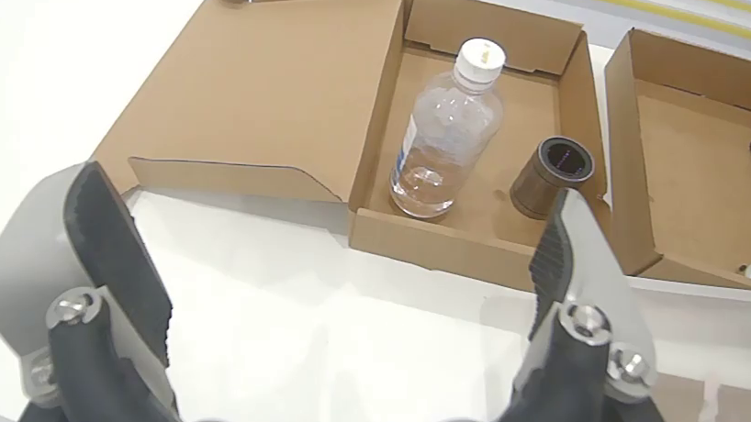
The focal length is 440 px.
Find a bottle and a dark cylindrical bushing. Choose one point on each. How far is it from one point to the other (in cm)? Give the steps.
Bottle: pixel (455, 117), depth ≈ 31.7 cm
Dark cylindrical bushing: pixel (561, 164), depth ≈ 40.0 cm
Offset in the image plane ≈ 12.5 cm
Depth offset = 40.0 − 31.7 = 8.3 cm
Straight-line distance = √(offset in the image plane² + depth offset²) = √(12.5² + 8.3²) = 15.0 cm
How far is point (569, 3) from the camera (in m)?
2.061
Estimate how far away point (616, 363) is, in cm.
8.0
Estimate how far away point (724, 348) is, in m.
0.367
